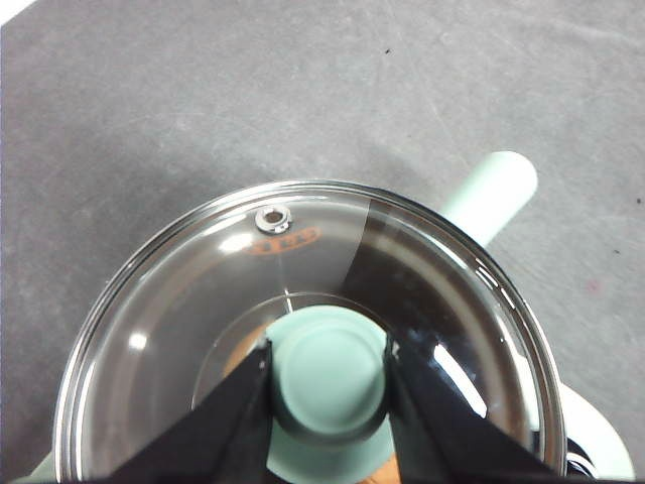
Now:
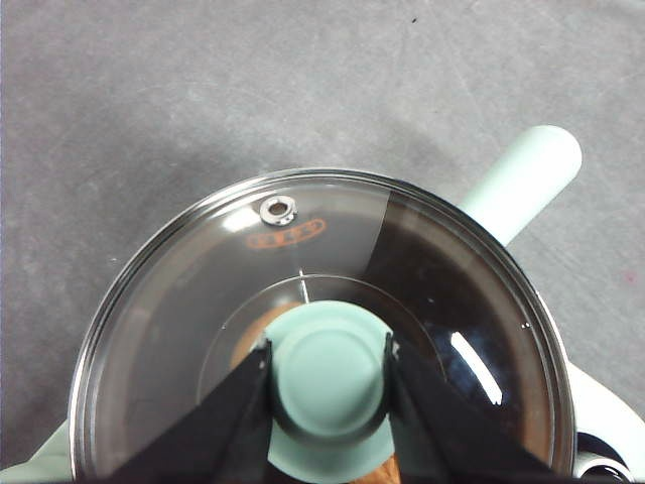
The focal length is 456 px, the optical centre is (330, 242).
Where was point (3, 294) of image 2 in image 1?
[0, 318]
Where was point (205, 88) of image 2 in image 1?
[192, 118]
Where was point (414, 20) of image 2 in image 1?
[387, 51]
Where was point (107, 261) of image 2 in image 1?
[100, 284]
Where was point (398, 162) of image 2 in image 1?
[375, 184]
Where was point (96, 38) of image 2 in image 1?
[87, 73]
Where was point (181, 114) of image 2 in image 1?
[170, 143]
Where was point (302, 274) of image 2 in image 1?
[288, 293]
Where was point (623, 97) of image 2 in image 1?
[582, 118]
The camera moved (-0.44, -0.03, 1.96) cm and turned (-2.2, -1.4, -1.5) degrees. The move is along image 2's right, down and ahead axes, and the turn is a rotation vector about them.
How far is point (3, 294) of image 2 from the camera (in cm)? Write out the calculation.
Match in image 1: (0, 318)
Lens distortion: small
Without the rotation = (0, 318) rotated by (2.2, 1.4, 1.5) degrees = (17, 291)
Shift in x = 17 − 3 = 14 px
Pixels from centre = 17 − 330 = -313 px
Depth = (focal length × move right − pixels from centre × move ahead) / shift = (456 × (-0.44) − (-313) × 1.96) / 14 = (-200.64 − (-613.48)) / 14 = 412.84 / 14 = 29.5 cm
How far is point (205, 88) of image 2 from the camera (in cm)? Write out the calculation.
Match in image 1: (192, 118)
Lens distortion: small
Without the rotation = (192, 118) rotated by (2.2, 1.4, 1.5) degrees = (206, 96)
Shift in y = 96 − 88 = 8 px, too small to triangulate
Depth by eye ≈ 35.3 cm
